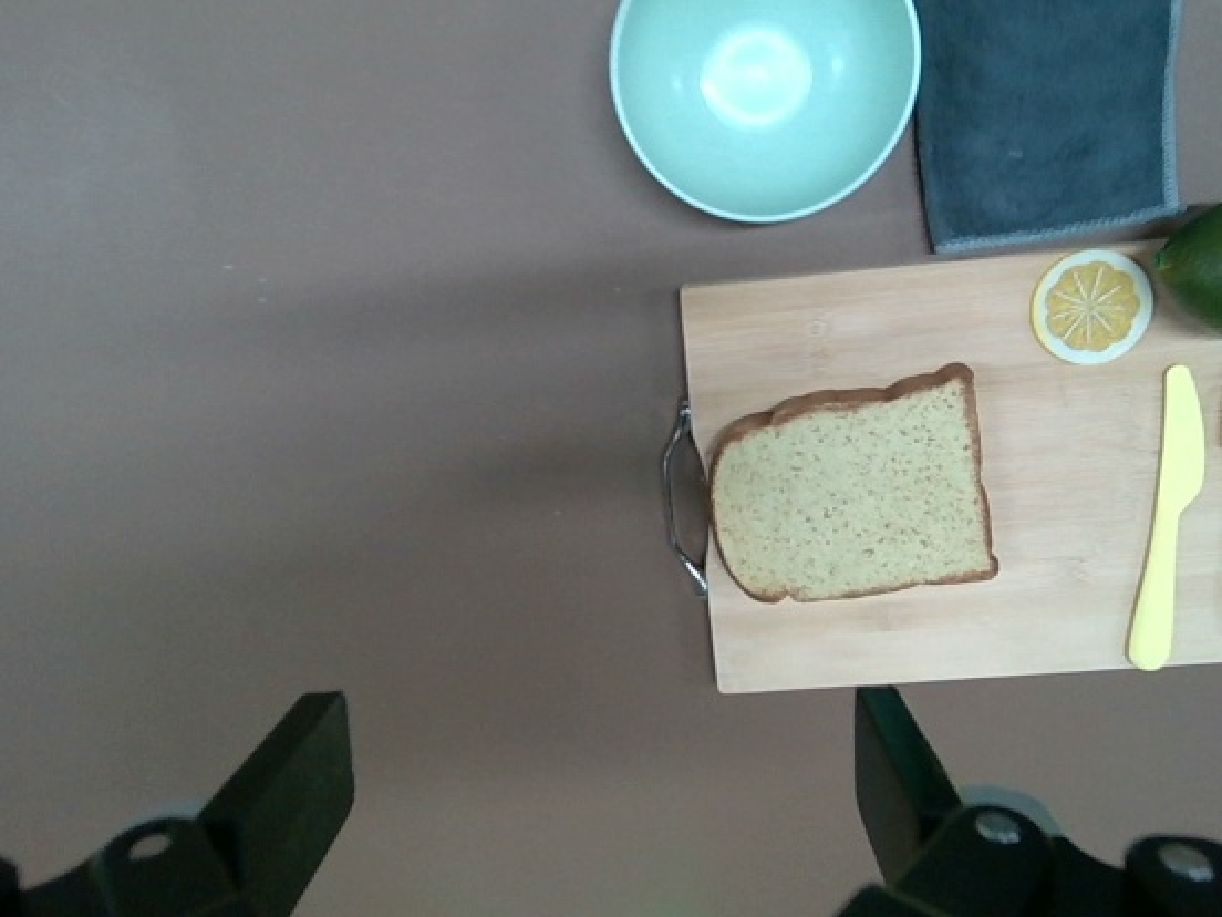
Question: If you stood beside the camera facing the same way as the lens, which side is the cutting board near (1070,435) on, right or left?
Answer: right

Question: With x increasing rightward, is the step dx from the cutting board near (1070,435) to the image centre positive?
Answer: no

